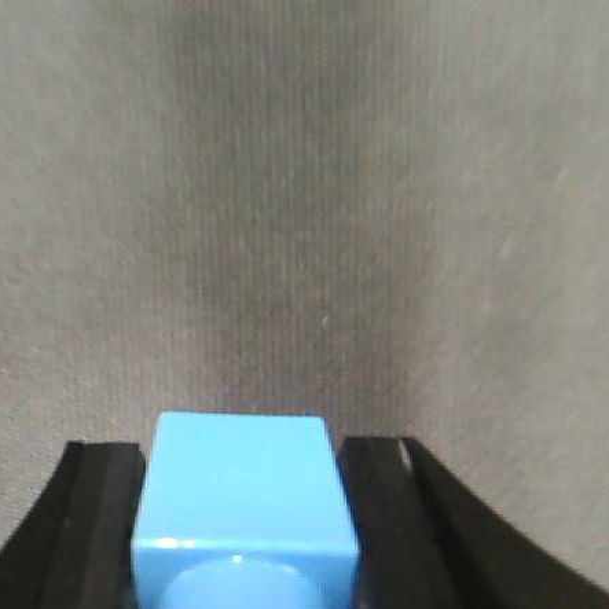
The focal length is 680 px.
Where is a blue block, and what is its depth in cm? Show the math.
Pixel: (246, 546)
Edges: (134, 536), (355, 536)
Apparent span = 355 − 134 = 221 px
Actual span ≈ 2.7 cm
Distance from the camera = focal length × actual span ÷ apparent span = 680 × 2.7 ÷ 221 = 8.3 cm
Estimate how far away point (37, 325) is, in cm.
20.0
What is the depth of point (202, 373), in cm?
20.3
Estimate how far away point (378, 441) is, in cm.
10.9
